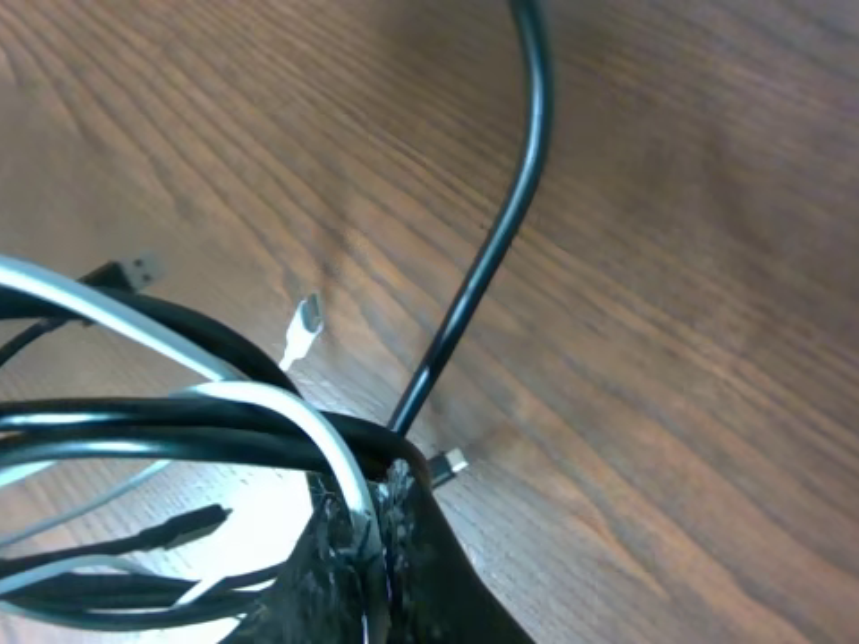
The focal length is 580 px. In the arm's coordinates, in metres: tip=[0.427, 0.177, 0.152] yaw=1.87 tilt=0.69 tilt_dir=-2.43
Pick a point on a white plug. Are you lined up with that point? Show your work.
White plug: at (306, 322)
Spot straight below the gripper: (483, 472)
Offset right in the image ≈ -0.081 m
Offset up in the image ≈ 0.068 m
Image right, in the arm's axes = (cos(yaw), sin(yaw)) = (cos(1.87), sin(1.87)) = (-0.295, 0.956)
Image up, in the arm's axes = (-sin(yaw), cos(yaw)) = (-0.956, -0.295)
Move = offset right * image right + offset up * image up = -0.081 * (-0.295, 0.956) + 0.068 * (-0.956, -0.295) = (-0.041, -0.097) m
New position = tip + move = (0.427, 0.177) + (-0.041, -0.097) = (0.386, 0.080) m
Length of the move = sqrt((-0.041)^2 + (-0.097)^2) = 0.105 m
Lined up (within 0.02 m)? 0.105 >= 0.02, so no
